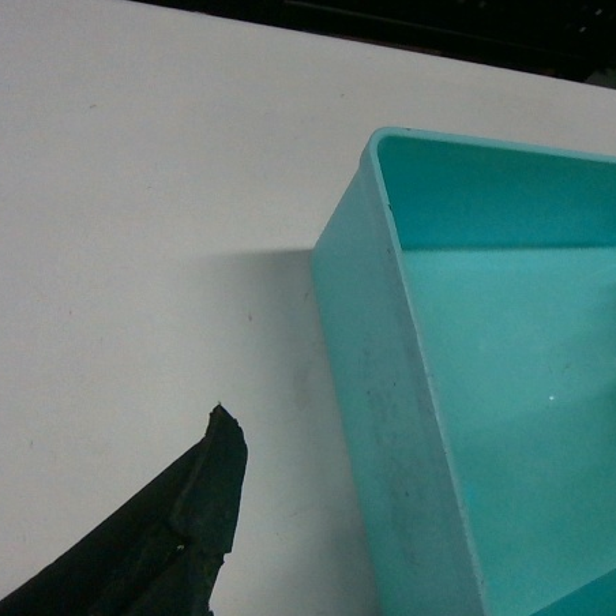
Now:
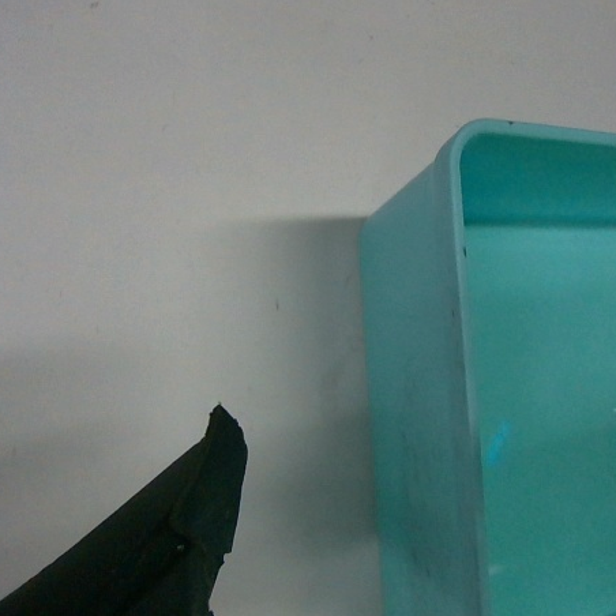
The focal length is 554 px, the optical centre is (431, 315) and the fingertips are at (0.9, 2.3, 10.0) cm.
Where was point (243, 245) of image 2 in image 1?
[215, 273]
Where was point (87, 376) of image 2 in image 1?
[93, 378]
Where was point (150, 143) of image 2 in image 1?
[135, 198]
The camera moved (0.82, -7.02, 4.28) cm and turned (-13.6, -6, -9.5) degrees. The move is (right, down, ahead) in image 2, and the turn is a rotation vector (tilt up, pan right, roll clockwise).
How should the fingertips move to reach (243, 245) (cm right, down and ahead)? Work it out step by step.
In image 1: (215, 273)
Lens distortion: small
Without the rotation = (215, 273) rotated by (13.6, 6, 9.5) degrees = (291, 108)
Parallax in y = 108 - 245 = -137 px
Pixels from centre = 108 - 315 = -207 px
Depth = (focal length * move down - pixels from centre * move ahead) / parallax = (554 * (-7.02) - (-207) * 4.28) / (-137) = (-3889.08 - (-885.96)) / (-137) = -3003.12 / (-137) = 21.9 cm
Right of the camera = (x - centre x) * depth / focal length = (243 - 431) * 21.9 / 554 = -7.4 cm
Down from the camera = (y - centre y) * depth / focal length = (245 - 315) * 21.9 / 554 = -2.8 cm
From the fingertips = (right, down, depth) - fingertips = (-7.4, -2.8, 21.9) - (0.9, 2.3, 10.0) = (-8.3, -5.1, 11.9) cm
Would closing now pinch that exact spot? no
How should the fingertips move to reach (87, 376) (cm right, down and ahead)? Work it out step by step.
In image 1: (93, 378)
Lens distortion: small
Without the rotation = (93, 378) rotated by (13.6, 6, 9.5) degrees = (170, 197)
Parallax in y = 197 - 376 = -179 px
Pixels from centre = 197 - 315 = -118 px
Depth = (focal length * move down - pixels from centre * move ahead) / parallax = (554 * (-7.02) - (-118) * 4.28) / (-179) = (-3889.08 - (-505.04)) / (-179) = -3384.04 / (-179) = 18.9 cm
Right of the camera = (x - centre x) * depth / focal length = (87 - 431) * 18.9 / 554 = -11.7 cm
Down from the camera = (y - centre y) * depth / focal length = (376 - 315) * 18.9 / 554 = 2.1 cm
From the fingertips = (right, down, depth) - fingertips = (-11.7, 2.1, 18.9) - (0.9, 2.3, 10.0) = (-12.6, -0.2, 8.9) cm
Would closing now pinch that exact spot? no
